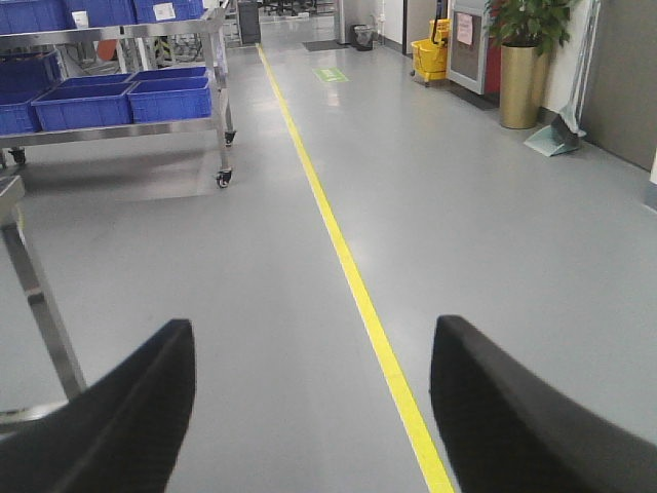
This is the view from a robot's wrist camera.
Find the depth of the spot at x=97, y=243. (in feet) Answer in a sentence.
Relative to the camera, the spot at x=97, y=243 sits at a depth of 7.6 ft.
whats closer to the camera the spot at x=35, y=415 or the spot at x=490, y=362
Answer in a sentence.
For the spot at x=35, y=415 versus the spot at x=490, y=362, closer to the camera is the spot at x=490, y=362.
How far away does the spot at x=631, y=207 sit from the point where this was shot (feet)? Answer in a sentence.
The camera sees the spot at x=631, y=207 at a depth of 7.7 ft.
